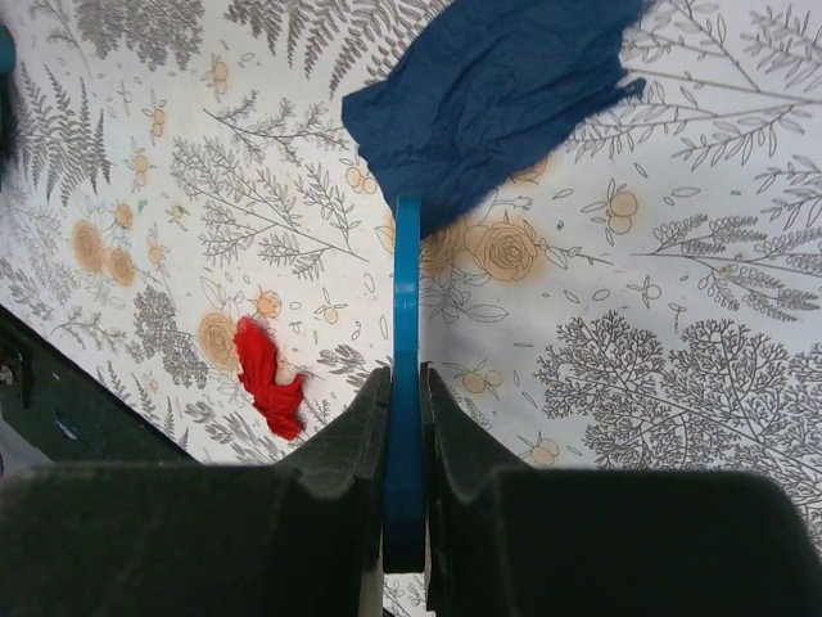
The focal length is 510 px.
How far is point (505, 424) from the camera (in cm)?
24.7
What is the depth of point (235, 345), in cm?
31.8
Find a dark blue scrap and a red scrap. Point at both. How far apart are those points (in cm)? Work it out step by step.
Dark blue scrap: at (495, 84), depth ≈ 20.1 cm
Red scrap: at (278, 401), depth ≈ 30.6 cm
Difference across the image ≈ 18.5 cm
Depth difference = 30.6 − 20.1 = 10.5 cm
Total distance = √(difference across the image² + depth difference²) = √(18.5² + 10.5²) = 21.3 cm
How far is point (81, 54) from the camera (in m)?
0.333
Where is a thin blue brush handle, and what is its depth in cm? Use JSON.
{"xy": [403, 498], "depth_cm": 10.5}
